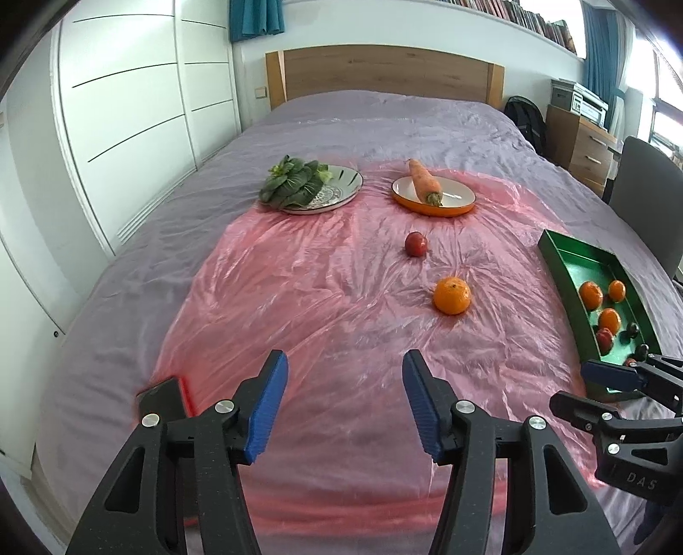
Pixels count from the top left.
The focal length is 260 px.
the point at column 401, row 279 camera range: 323 millimeters.
the crinkled pink plastic sheet located at column 325, row 298 distance from viewpoint: 297 millimeters.
more remote of the point at column 323, row 78 and the point at column 281, row 174: The point at column 323, row 78.
